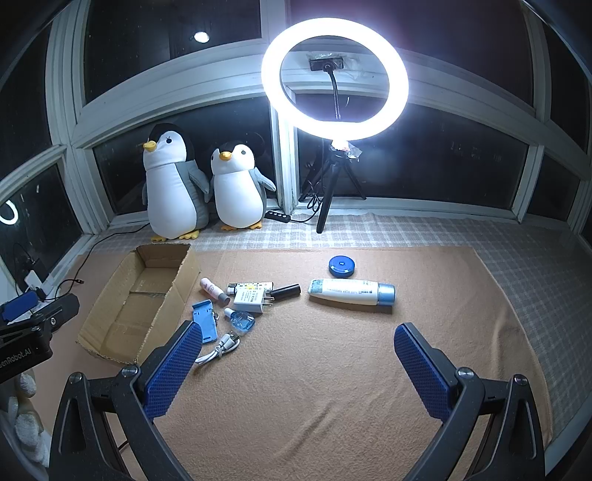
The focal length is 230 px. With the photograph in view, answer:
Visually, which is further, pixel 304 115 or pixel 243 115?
pixel 243 115

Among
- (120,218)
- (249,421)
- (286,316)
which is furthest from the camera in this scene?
(120,218)

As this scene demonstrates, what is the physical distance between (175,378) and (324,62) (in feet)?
1.67

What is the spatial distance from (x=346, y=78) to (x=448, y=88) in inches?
11.17

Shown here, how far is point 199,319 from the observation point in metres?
0.34

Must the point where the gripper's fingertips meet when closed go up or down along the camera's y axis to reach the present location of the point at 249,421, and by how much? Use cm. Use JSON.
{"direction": "down", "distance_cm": 16.8}

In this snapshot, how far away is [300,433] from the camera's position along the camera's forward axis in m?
0.21

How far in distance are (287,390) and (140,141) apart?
2.387ft

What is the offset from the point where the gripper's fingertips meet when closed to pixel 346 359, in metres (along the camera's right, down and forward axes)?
(0.067, 0.105, 0.162)

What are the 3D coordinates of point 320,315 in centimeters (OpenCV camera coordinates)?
(3.7, 9.1, 35.2)

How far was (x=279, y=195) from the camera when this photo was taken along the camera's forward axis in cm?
59.0

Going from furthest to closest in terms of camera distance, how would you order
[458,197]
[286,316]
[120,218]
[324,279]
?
1. [120,218]
2. [458,197]
3. [324,279]
4. [286,316]

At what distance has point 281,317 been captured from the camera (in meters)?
0.35

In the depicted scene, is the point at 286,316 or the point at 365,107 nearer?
the point at 286,316

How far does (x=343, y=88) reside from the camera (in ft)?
1.29

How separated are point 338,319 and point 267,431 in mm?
199

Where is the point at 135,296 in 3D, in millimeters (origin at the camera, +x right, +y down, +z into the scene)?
(-336, 81, 383)

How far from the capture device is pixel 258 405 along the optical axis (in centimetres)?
24.4

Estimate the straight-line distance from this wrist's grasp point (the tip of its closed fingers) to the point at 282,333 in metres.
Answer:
0.21

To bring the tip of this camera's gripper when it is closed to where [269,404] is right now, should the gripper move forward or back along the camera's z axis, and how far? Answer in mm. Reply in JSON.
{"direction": "forward", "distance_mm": 116}

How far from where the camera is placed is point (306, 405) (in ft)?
0.80

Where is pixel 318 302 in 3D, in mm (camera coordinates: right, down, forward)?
(34, 75, 374)

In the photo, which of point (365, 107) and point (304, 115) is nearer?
point (304, 115)

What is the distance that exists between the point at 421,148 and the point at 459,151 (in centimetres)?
14.0

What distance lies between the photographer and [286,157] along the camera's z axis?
51.0 centimetres

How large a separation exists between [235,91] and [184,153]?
0.617ft

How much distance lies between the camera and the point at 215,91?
38.6 centimetres
